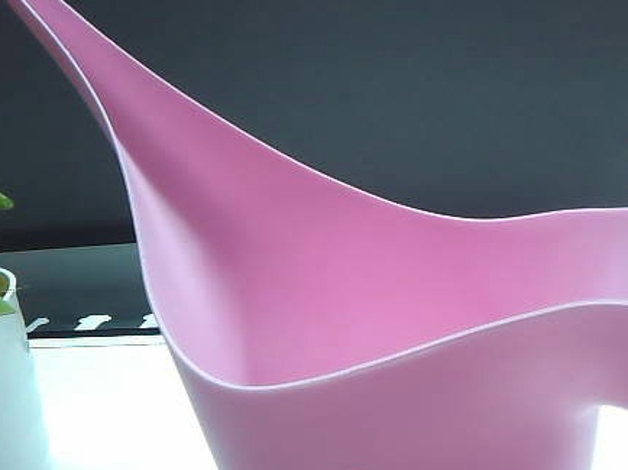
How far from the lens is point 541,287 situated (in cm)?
22.0

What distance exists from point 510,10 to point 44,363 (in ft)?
1.660

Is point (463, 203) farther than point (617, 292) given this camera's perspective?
Yes

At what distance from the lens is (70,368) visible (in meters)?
0.592

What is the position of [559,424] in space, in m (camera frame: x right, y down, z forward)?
(0.061, 0.047, 0.158)

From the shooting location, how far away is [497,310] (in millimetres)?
239

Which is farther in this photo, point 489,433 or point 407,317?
point 407,317

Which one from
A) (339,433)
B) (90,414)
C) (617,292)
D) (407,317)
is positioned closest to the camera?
(339,433)

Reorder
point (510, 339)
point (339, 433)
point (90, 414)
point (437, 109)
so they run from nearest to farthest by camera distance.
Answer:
point (510, 339) → point (339, 433) → point (90, 414) → point (437, 109)

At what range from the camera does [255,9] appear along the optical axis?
61.9 centimetres

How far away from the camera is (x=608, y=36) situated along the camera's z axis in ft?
1.713

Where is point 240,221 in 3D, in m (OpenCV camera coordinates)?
(-0.030, -0.005, 0.279)

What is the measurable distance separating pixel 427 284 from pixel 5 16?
634 mm

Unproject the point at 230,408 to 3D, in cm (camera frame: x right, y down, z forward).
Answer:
(-2.1, 4.4, 17.0)

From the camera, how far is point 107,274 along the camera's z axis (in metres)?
0.758

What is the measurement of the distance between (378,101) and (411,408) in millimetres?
486

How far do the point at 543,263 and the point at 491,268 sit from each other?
0.024 metres

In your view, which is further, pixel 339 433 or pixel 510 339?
pixel 339 433

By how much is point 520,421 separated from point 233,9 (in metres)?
0.548

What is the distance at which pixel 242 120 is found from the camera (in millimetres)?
667

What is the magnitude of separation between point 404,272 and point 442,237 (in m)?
0.022

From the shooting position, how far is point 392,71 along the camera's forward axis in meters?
0.594

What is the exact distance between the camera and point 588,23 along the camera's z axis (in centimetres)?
52.4
